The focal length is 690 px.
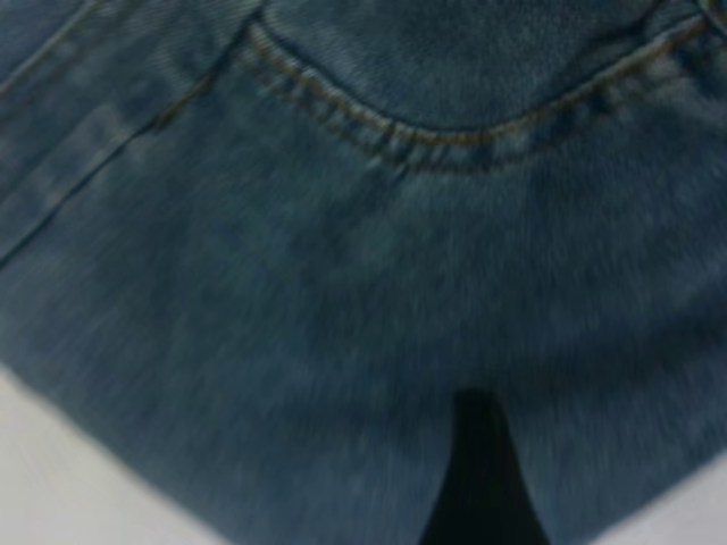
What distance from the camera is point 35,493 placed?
0.758 feet

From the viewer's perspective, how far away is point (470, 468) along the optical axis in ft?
0.322

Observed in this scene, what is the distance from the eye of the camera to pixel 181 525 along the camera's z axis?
224 millimetres

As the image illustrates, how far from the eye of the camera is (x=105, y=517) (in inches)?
8.98

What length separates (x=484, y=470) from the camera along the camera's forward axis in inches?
3.84

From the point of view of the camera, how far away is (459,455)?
10.2 centimetres

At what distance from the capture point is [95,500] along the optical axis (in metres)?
0.228

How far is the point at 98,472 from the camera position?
0.226m
